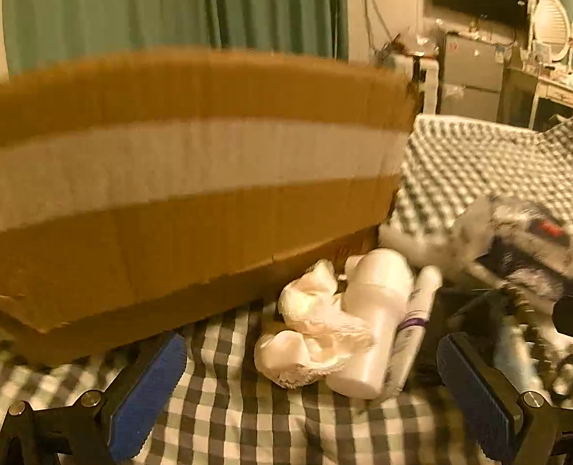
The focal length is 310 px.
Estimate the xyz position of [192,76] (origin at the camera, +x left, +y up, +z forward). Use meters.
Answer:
(0.034, 0.054, 0.093)

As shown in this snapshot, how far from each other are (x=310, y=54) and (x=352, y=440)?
2105mm

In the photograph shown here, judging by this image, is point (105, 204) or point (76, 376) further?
point (76, 376)

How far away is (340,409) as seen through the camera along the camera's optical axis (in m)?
0.15

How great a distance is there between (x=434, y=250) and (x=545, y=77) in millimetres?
1921

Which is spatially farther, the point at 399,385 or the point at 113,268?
the point at 399,385

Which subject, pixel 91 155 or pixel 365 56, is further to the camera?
pixel 365 56

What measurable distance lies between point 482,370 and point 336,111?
0.409 ft

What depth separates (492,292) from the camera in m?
0.15

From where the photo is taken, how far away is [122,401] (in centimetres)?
6.3

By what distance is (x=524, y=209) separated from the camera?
6.81 inches

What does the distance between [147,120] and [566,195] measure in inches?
18.12

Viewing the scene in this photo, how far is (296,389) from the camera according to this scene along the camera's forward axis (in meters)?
0.16

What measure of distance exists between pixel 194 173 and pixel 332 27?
2.05 meters

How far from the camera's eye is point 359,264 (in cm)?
19.8

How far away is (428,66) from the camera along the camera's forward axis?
52.25 inches

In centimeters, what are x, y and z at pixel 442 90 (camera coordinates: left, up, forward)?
(-83.8, 79.9, 139.2)

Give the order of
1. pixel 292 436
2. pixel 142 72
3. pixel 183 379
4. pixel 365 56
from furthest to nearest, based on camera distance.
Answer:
1. pixel 365 56
2. pixel 183 379
3. pixel 292 436
4. pixel 142 72

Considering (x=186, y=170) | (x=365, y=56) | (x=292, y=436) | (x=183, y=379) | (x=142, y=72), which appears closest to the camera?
(x=142, y=72)

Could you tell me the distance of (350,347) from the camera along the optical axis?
0.469ft

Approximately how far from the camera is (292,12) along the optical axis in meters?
1.62

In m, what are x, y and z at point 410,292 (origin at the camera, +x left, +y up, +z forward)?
(-0.081, -0.039, 0.185)

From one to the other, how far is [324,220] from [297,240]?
0.066 ft
